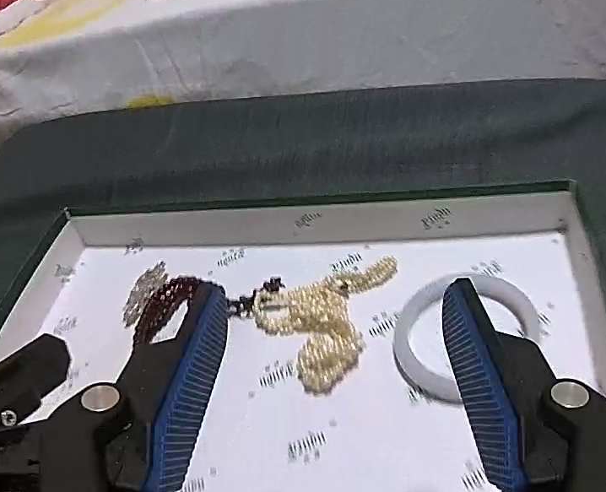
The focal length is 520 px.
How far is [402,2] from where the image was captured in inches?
16.03

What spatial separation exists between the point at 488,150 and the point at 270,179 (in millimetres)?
160

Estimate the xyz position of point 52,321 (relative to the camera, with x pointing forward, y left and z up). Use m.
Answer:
(0.311, 0.164, -0.054)

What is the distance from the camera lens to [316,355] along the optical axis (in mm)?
246

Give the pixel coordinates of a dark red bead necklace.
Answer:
[169,304]

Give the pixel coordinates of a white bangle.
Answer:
(418,346)

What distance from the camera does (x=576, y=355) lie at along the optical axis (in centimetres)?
21.1

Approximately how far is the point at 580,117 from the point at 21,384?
385 millimetres

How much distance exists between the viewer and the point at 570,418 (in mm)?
71

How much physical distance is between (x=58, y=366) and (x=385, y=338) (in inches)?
5.98

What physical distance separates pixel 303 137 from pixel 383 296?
0.620 feet

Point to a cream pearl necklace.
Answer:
[325, 321]

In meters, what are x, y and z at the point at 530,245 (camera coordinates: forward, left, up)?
(0.262, -0.122, -0.002)

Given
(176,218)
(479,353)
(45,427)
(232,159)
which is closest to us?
(45,427)

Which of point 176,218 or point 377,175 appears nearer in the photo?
point 176,218

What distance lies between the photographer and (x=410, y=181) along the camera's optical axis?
344 mm

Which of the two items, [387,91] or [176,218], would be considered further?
[387,91]

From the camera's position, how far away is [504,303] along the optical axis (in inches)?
9.45

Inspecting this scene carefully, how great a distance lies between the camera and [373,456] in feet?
0.683

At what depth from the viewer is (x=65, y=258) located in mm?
337
